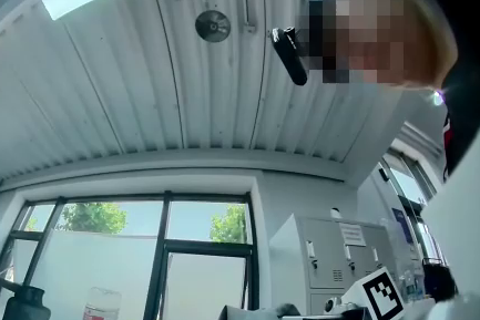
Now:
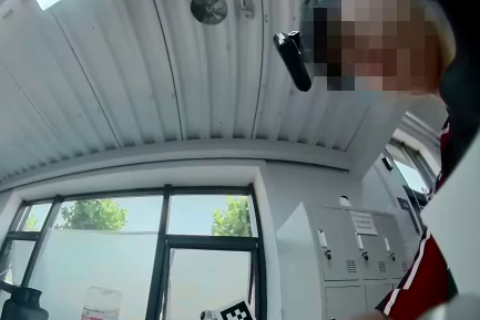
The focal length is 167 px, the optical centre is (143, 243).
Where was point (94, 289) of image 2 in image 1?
[96, 290]
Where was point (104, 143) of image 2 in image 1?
[108, 148]
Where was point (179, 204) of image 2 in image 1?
[178, 209]
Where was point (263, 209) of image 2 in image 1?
[258, 218]
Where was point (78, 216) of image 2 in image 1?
[78, 217]
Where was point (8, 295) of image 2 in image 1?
[11, 293]
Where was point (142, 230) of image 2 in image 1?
[141, 234]
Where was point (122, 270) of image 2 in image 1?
[122, 272]
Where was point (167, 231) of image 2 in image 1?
[166, 236]
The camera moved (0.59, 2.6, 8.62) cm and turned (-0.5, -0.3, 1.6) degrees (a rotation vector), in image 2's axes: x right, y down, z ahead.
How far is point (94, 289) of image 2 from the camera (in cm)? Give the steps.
Match in image 1: (96, 290)
Lens distortion: small
With the camera's turn undone = (96, 290) rotated by (0.5, 0.3, -1.6) degrees = (98, 290)
Shift in x = 98 - 94 = 4 px, too small to triangulate
Estimated depth: about 112.6 cm
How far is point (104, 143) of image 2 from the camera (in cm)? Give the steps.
Match in image 1: (108, 148)
Lens distortion: too large to triangulate
Estimated depth: about 196.0 cm
